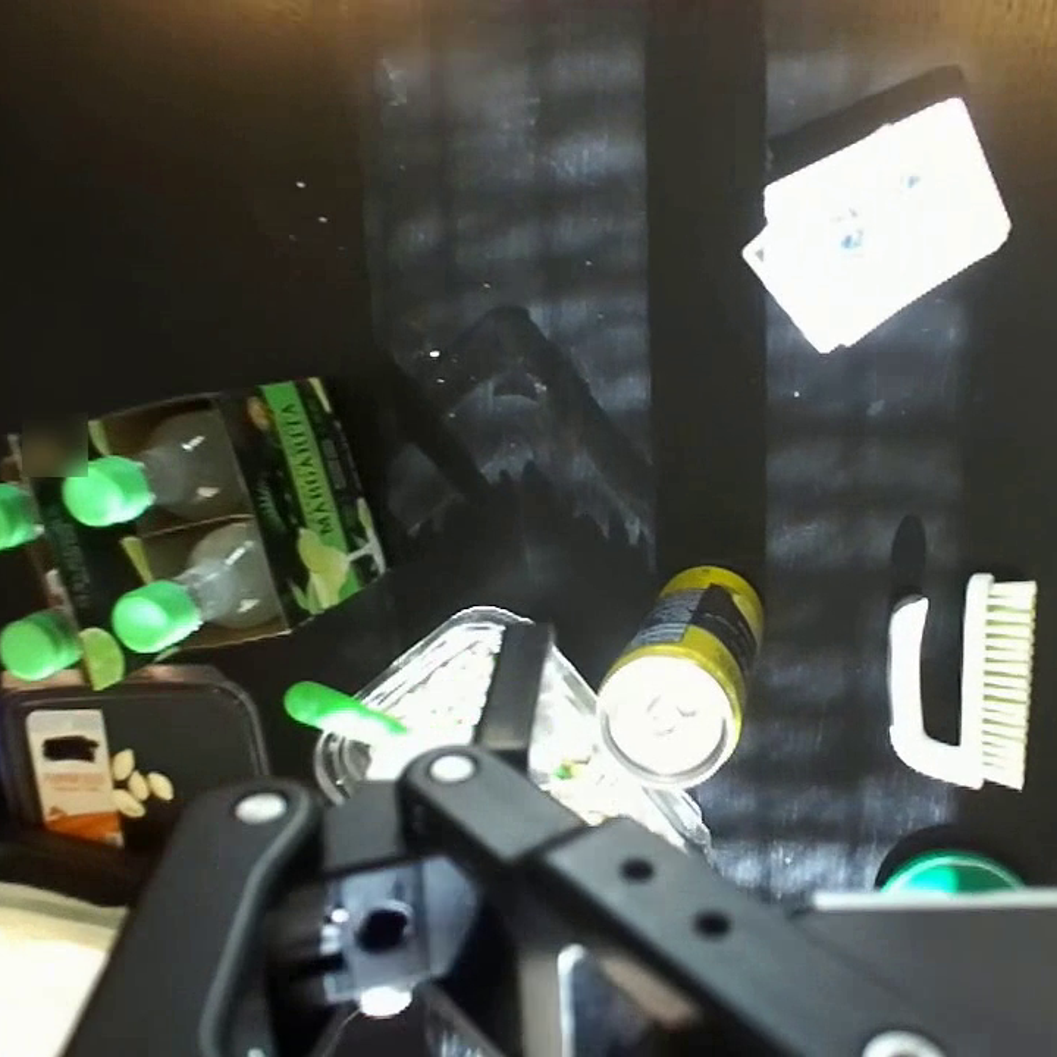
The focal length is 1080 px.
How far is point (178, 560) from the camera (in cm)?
48.4
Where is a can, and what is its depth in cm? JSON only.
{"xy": [671, 702], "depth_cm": 41.9}
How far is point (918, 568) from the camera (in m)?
0.533
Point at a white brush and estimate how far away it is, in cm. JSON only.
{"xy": [984, 761], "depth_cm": 51.7}
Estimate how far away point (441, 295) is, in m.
0.551
